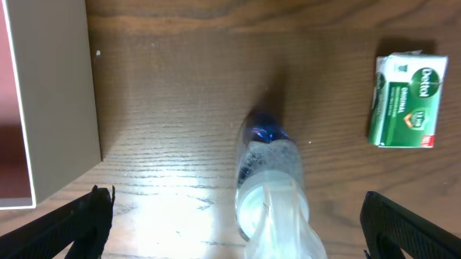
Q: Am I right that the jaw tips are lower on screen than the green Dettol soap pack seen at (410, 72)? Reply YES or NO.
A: YES
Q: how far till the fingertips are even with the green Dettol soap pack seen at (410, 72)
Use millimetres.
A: 150 millimeters
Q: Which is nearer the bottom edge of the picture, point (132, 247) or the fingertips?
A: point (132, 247)
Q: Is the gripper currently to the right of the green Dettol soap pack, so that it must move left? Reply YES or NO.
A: NO
